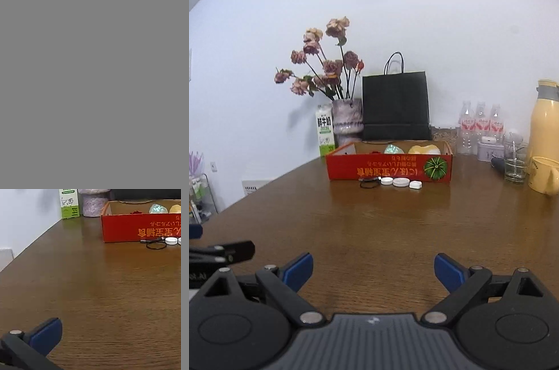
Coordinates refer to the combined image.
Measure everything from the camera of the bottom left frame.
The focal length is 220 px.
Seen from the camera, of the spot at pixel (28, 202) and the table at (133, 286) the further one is the spot at pixel (28, 202).
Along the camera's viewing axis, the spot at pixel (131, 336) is 250 millimeters out.
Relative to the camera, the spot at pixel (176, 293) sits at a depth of 309 millimeters.
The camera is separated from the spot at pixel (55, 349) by 249 millimeters.
